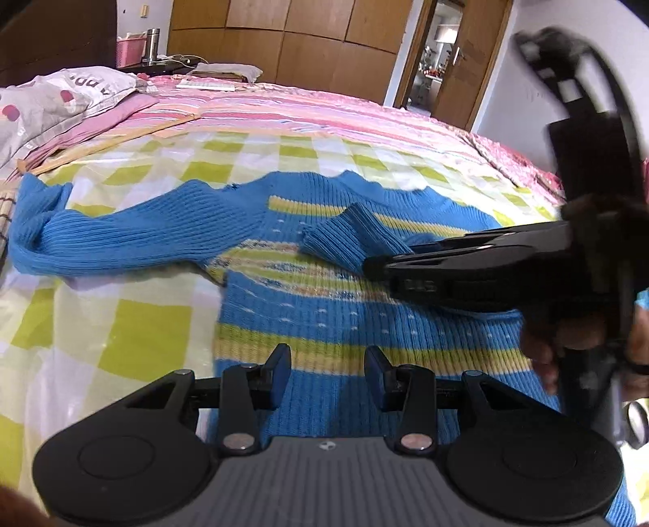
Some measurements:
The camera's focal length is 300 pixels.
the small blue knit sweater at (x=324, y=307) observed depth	21cm
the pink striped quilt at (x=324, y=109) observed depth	74cm
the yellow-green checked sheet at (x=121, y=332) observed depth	16cm
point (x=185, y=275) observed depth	20cm
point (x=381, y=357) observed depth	12cm
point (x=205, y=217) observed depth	23cm
